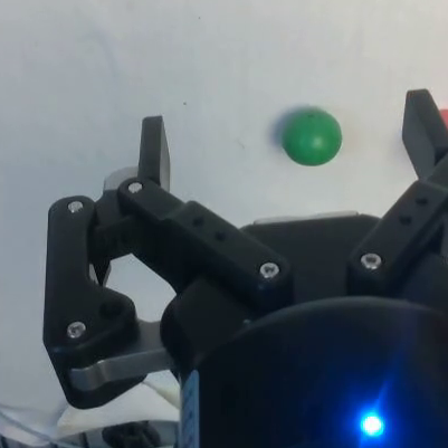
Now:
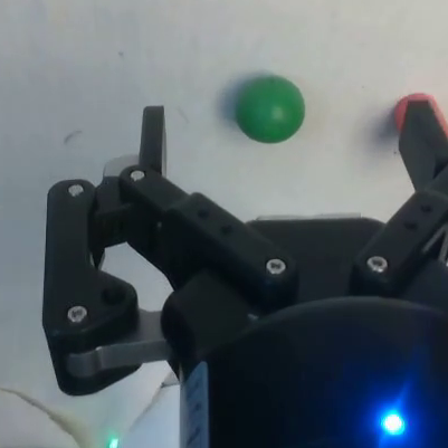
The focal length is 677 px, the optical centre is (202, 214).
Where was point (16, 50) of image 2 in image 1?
[102, 110]
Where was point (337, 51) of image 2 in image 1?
[366, 83]
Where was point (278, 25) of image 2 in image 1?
[312, 68]
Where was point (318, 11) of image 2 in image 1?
[346, 54]
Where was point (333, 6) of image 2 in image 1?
[358, 48]
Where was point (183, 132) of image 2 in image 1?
[243, 159]
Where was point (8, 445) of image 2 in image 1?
[126, 417]
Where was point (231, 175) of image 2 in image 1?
[287, 190]
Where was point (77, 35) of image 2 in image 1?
[148, 93]
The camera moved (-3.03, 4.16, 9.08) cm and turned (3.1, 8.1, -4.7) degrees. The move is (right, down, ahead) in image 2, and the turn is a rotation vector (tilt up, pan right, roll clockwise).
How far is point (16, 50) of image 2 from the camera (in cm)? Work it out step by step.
Same point in image 1: (102, 110)
Lens distortion: small
Corrected for the turn = (102, 110) rotated by (-3.1, -8.1, 4.7) degrees = (10, 133)
Shift in y = 133 - 50 = 83 px
Pixels from centre = 133 - 214 = -81 px
Depth = (focal length · move down - pixels from centre · move ahead) / shift = (677 · 4.16 - (-81) · 9.08) / 83 = (2816.32 - (-735.48)) / 83 = 3551.8 / 83 = 42.8 cm
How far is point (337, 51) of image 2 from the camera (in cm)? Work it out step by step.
Same point in image 1: (366, 83)
Lens distortion: small
Corrected for the turn = (366, 83) rotated by (-3.1, -8.1, 4.7) degrees = (275, 133)
Shift in y = 133 - 51 = 82 px
Pixels from centre = 133 - 214 = -81 px
Depth = (focal length · move down - pixels from centre · move ahead) / shift = (677 · 4.16 - (-81) · 9.08) / 82 = (2816.32 - (-735.48)) / 82 = 3551.8 / 82 = 43.3 cm
